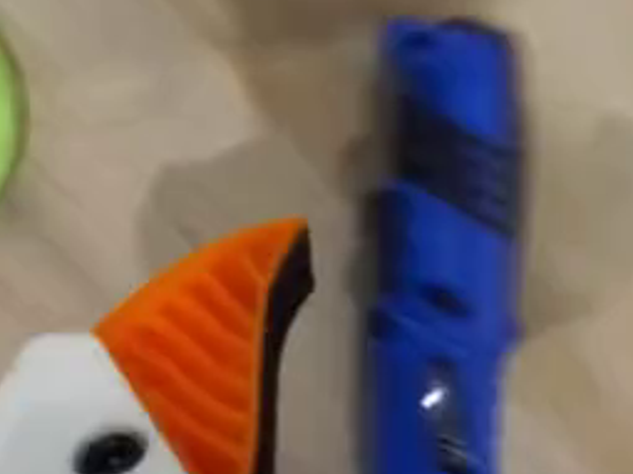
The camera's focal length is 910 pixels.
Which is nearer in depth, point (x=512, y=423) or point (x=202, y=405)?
point (x=202, y=405)
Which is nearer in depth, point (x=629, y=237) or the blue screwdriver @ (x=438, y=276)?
blue screwdriver @ (x=438, y=276)
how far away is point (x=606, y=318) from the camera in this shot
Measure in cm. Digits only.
35.5
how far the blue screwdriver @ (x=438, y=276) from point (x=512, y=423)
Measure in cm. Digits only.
10.3
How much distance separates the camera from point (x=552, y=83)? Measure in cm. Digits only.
31.6
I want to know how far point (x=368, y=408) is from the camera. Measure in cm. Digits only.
32.1
